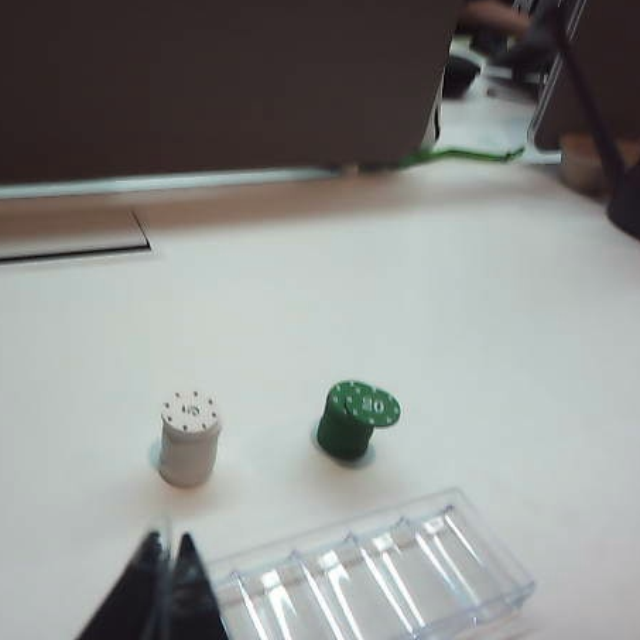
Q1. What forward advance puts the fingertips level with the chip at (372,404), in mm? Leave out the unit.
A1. 294

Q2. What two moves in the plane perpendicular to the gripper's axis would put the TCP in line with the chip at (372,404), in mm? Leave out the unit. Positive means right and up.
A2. [106, -200]

